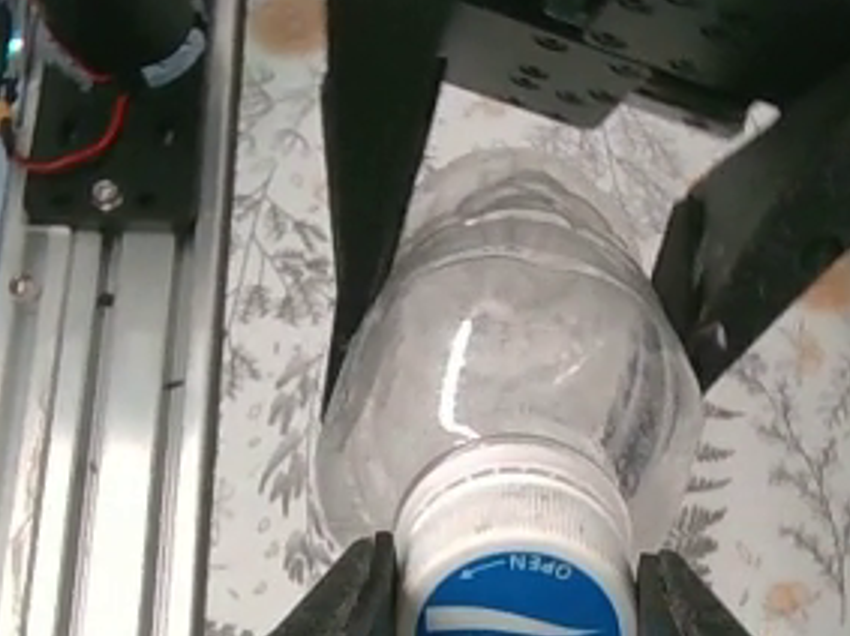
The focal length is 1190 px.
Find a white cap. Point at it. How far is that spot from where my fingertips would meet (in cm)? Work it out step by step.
Where the fingertips would meet: pixel (523, 573), depth: about 14.9 cm
White cap: pixel (515, 529), depth: about 13.5 cm
Ahead = object depth - fingertip depth = 13.5 - 14.9 = -1.4 cm
Right of the fingertips: about -0.1 cm
Down from the fingertips: about -0.7 cm
Straight-line distance = sqrt(ahead^2 + right^2 + down^2) = sqrt((-1.4)^2 + (-0.1)^2 + (-0.7)^2) = 1.6 cm
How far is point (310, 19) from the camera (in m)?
0.555
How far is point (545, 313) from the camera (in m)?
0.180
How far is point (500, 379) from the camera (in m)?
0.174
